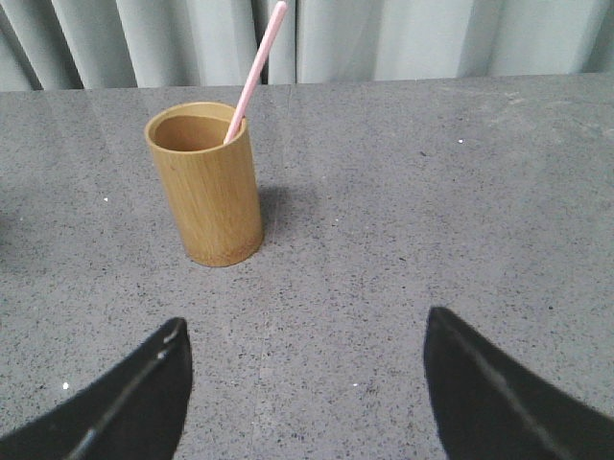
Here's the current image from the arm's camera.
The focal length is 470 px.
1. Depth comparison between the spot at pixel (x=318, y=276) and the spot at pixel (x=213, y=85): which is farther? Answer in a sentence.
In this photo, of the spot at pixel (x=318, y=276) and the spot at pixel (x=213, y=85), the more distant one is the spot at pixel (x=213, y=85).
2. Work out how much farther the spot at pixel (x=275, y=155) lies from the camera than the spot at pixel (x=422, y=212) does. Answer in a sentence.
From the viewpoint, the spot at pixel (x=275, y=155) is farther than the spot at pixel (x=422, y=212) by approximately 85 millimetres.
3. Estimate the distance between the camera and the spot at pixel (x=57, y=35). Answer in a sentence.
Relative to the camera, the spot at pixel (x=57, y=35) sits at a depth of 699 millimetres.
